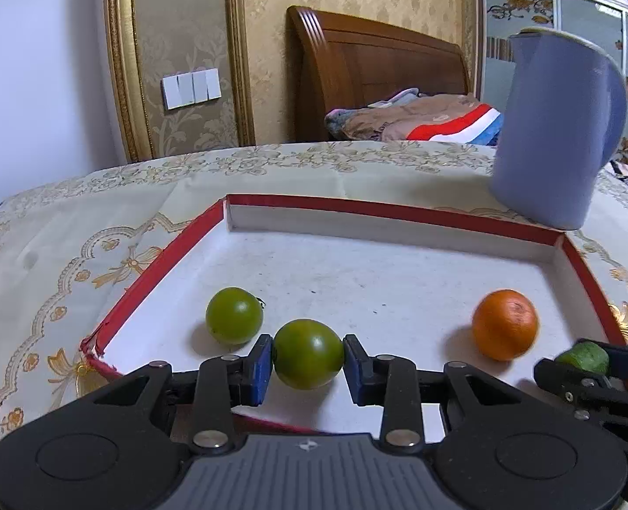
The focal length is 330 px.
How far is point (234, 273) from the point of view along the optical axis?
24.9 centimetres

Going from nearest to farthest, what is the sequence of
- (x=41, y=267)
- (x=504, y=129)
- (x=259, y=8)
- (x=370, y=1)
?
(x=41, y=267) → (x=504, y=129) → (x=259, y=8) → (x=370, y=1)

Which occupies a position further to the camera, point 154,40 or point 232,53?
point 232,53

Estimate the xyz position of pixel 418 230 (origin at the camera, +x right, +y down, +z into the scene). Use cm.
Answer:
(8.9, -2.1, 26.8)

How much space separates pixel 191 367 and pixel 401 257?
0.178 m

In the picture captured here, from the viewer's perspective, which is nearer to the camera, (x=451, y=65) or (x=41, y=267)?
(x=41, y=267)

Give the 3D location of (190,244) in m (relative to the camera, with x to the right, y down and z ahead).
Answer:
(-0.097, -0.009, 0.245)

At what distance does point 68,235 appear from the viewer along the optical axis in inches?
12.38

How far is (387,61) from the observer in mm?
1287

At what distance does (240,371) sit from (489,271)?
0.221 metres

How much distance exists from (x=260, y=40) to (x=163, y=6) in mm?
378

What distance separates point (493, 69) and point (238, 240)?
364.0cm

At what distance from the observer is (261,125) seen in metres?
1.029

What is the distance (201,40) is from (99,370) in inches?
35.14

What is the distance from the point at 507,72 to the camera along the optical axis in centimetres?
257.5

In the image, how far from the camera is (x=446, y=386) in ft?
0.285

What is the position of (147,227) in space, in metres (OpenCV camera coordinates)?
(-0.177, -0.030, 0.317)

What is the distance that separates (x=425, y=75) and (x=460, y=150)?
1.370 meters

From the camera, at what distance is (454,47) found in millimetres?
1871

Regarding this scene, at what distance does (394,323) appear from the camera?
8.05 inches

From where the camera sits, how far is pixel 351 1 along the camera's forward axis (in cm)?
111.0

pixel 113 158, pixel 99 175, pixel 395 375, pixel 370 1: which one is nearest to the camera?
pixel 395 375

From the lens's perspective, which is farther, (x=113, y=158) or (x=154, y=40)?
(x=113, y=158)
